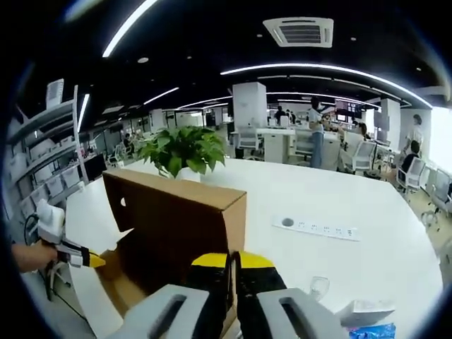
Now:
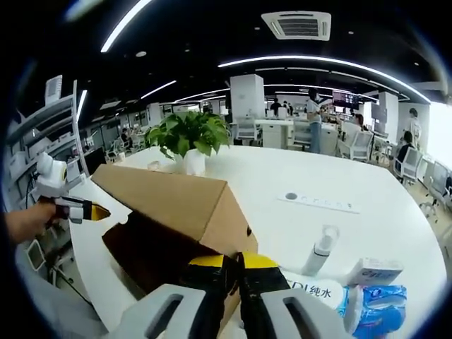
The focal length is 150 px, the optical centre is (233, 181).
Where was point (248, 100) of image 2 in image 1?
[250, 108]
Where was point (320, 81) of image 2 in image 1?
[323, 89]
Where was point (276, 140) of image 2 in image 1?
[278, 150]
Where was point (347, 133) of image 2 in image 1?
[349, 143]
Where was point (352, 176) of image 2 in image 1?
[354, 195]
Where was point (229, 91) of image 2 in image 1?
[231, 99]
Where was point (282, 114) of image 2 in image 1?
[285, 122]
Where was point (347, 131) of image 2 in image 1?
[350, 141]
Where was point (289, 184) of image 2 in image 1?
[287, 206]
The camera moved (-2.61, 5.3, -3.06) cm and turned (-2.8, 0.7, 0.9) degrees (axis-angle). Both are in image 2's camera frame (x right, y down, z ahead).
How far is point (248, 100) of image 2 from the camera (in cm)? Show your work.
Match in image 1: (250, 108)
Lens distortion: too large to triangulate
Depth ≈ 476.4 cm
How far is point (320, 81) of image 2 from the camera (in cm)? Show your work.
Match in image 1: (323, 89)
Lens distortion: too large to triangulate
Depth ≈ 418.5 cm
